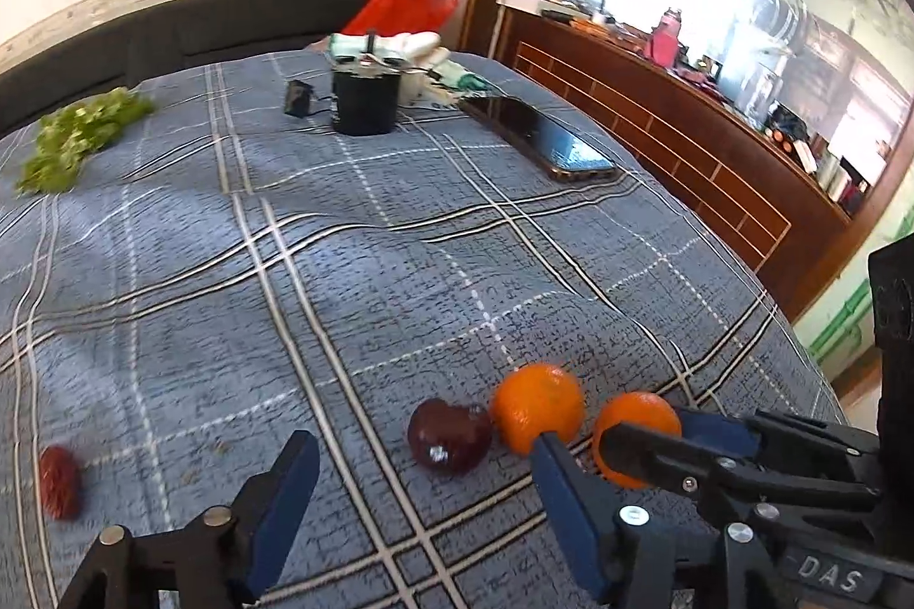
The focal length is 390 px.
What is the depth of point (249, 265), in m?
0.18
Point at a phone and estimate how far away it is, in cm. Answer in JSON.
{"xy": [545, 139], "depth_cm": 30.3}
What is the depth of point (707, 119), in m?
0.58
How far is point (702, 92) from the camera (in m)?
0.58
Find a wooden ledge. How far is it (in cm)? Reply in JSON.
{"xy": [682, 117], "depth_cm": 63.2}
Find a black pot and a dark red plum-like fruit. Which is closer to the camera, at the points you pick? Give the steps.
Black pot: at (364, 98), depth: about 26.1 cm
Dark red plum-like fruit: at (450, 437), depth: about 12.7 cm
Depths: 12.7 < 26.1
Closer to the camera: dark red plum-like fruit
